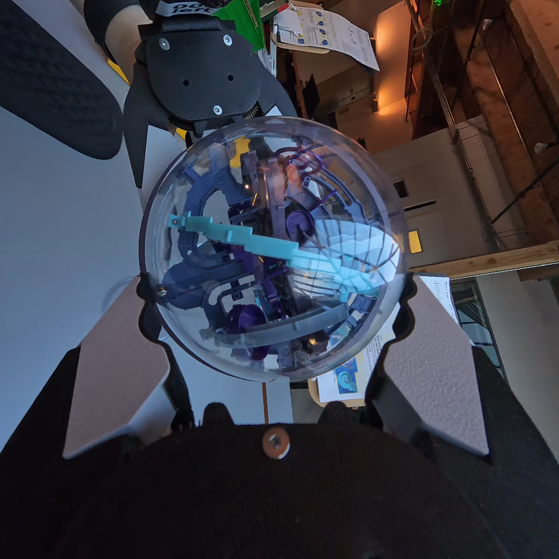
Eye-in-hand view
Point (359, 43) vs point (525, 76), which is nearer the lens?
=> point (359, 43)
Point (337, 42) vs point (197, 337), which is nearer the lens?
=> point (197, 337)
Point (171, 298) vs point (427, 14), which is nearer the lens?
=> point (171, 298)
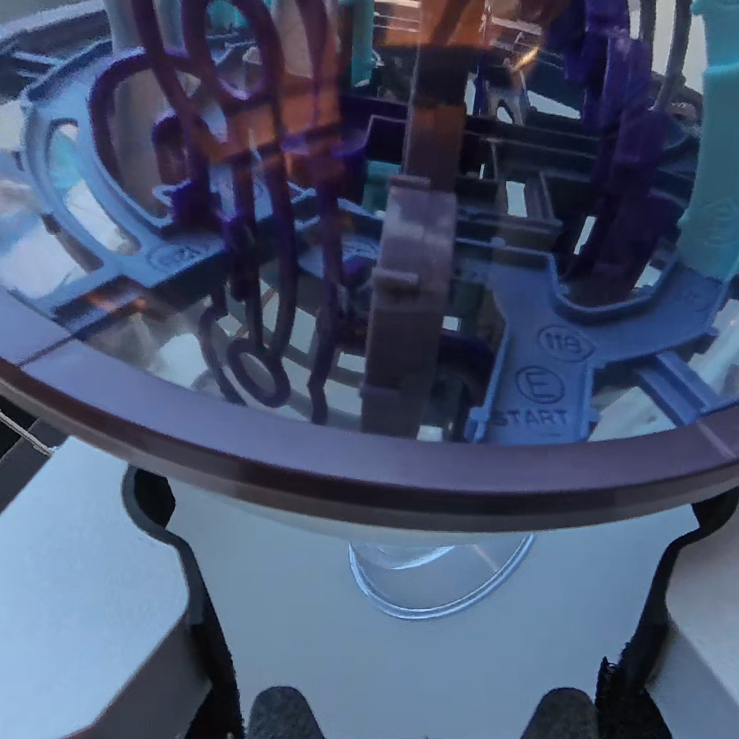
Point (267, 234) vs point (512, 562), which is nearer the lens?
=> point (267, 234)
